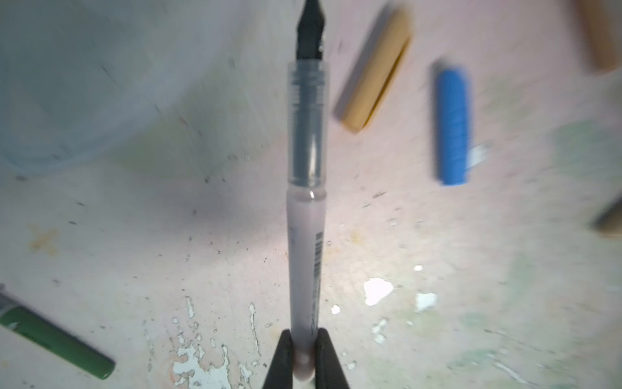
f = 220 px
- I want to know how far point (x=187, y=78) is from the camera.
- 12.6 cm.
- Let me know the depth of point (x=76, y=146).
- 13.6 cm.
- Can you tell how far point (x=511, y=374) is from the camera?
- 16.7 cm.
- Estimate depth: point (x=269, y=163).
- 13.6 cm.
